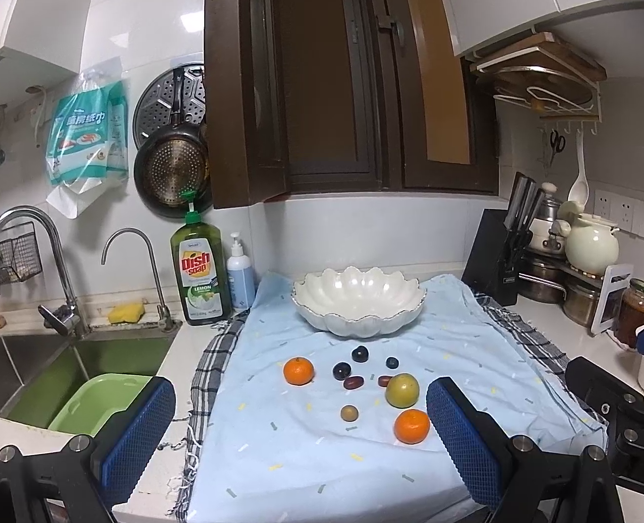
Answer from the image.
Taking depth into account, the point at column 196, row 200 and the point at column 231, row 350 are 35 cm apart.
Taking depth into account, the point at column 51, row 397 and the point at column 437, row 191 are 118 cm apart.
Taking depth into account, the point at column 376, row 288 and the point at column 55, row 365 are 84 cm apart.
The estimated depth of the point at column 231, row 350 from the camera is 54 cm.
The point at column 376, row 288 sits 74 cm from the camera.
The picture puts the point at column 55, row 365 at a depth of 50 cm.
